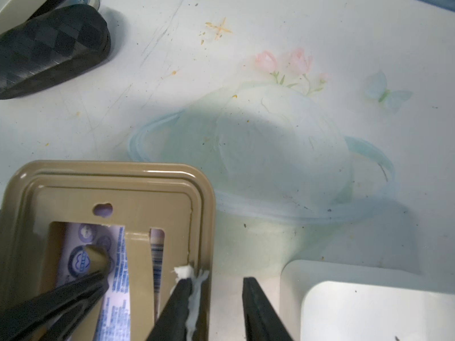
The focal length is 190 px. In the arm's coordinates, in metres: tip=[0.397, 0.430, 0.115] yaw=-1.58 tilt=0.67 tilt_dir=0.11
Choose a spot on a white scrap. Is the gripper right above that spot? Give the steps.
White scrap: at (184, 271)
Going straight down, the gripper lands at: (216, 276)
Gap right in the image ~ -0.018 m
Gap up in the image ~ 0.003 m
Image right, in the arm's axes = (cos(yaw), sin(yaw)) = (cos(-1.58), sin(-1.58)) = (-0.009, -1.000)
Image up, in the arm's axes = (-sin(yaw), cos(yaw)) = (1.000, -0.009)
Move = gap right * image right + gap up * image up = -0.018 * (-0.009, -1.000) + 0.003 * (1.000, -0.009) = (0.003, 0.018) m
Target = tip + move = (0.397, 0.430) + (0.003, 0.018) = (0.400, 0.448) m
Length of the move = sqrt(0.003**2 + 0.018**2) = 0.018 m
Lined up (within 0.02 m)? 0.018 < 0.02, so yes
